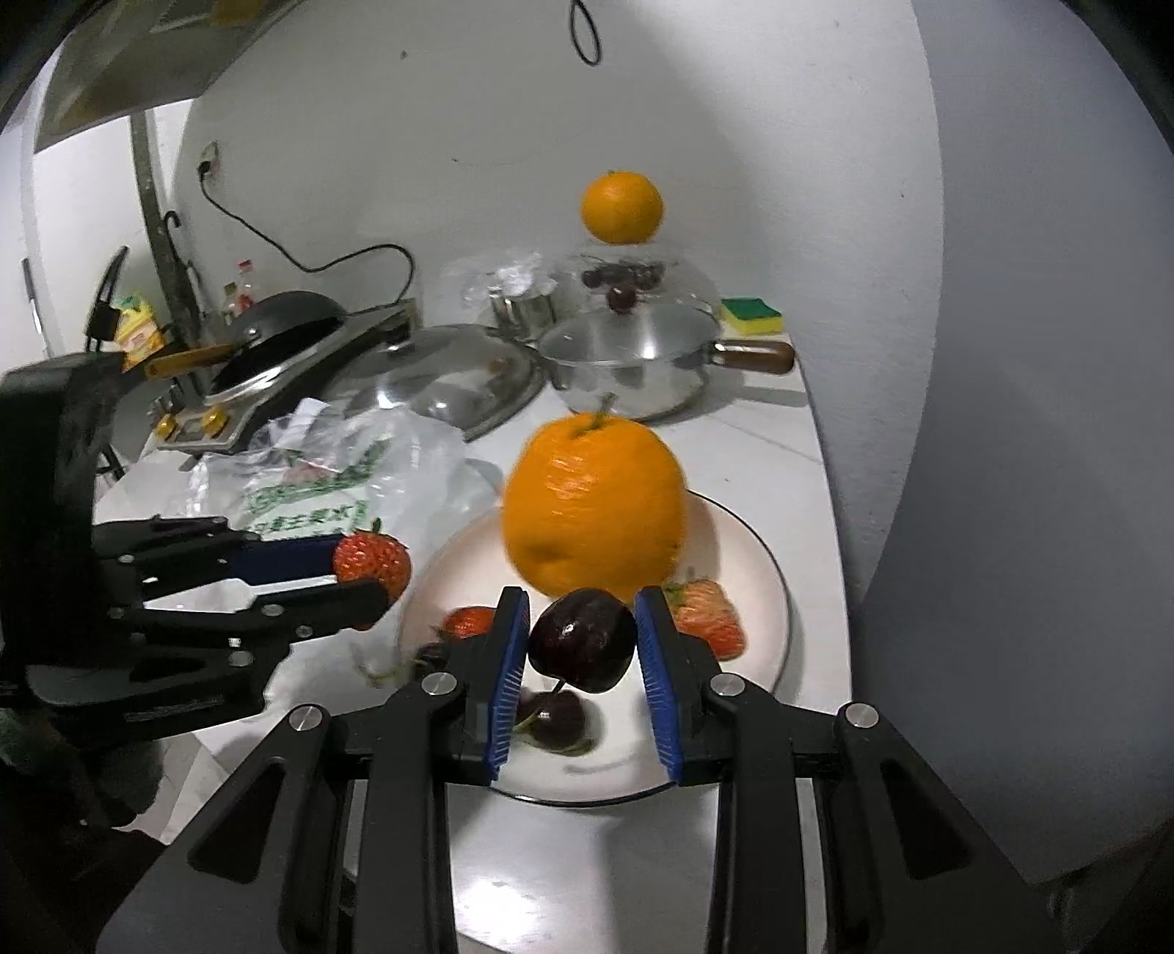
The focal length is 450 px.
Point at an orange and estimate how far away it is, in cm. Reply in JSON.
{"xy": [593, 505], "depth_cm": 18.0}
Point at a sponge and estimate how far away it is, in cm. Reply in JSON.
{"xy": [748, 316], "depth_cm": 51.6}
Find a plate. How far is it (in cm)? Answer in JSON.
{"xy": [470, 571], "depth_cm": 24.9}
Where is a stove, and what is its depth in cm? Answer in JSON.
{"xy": [250, 392], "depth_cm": 47.4}
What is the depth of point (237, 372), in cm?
55.0
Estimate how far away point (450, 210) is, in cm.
62.1
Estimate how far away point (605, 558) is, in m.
0.182
